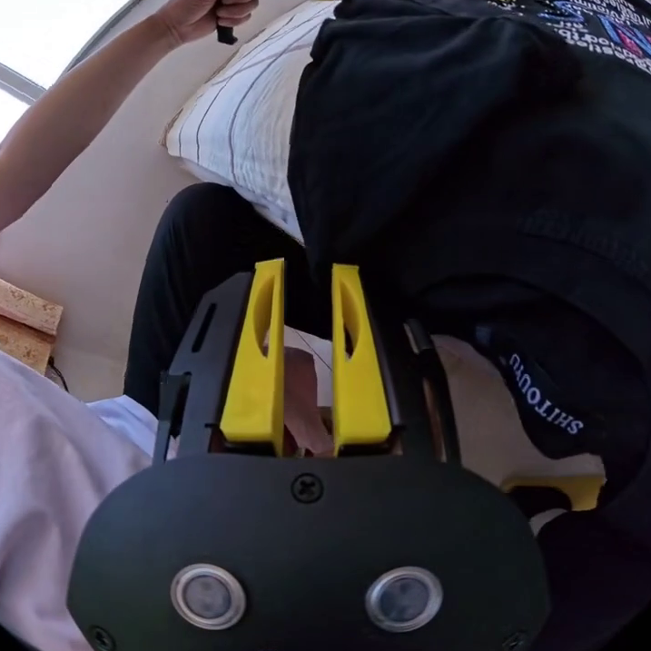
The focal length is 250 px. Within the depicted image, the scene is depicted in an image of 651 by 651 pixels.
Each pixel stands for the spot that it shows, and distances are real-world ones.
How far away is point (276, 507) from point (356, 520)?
1.6 cm

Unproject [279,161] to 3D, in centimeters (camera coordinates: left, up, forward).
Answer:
(3.7, 13.4, 17.8)

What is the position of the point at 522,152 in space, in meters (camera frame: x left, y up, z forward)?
(-0.076, 0.062, 0.064)

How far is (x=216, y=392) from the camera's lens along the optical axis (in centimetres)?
6.8

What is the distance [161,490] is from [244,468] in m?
0.02

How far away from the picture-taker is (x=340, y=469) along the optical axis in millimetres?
51

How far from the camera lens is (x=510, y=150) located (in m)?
0.07

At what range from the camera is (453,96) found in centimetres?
7.0

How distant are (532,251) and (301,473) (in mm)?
109

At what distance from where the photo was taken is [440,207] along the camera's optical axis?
0.336 feet

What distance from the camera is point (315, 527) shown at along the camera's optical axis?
43mm

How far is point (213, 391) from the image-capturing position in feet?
0.22

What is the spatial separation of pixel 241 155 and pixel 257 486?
0.943ft

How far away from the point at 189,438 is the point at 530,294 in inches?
5.21

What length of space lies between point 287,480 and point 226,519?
0.052ft

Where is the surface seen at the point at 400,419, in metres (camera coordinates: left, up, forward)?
(-0.021, -0.026, 0.066)

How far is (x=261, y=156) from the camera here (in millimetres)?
195

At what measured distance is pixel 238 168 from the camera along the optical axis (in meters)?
0.24
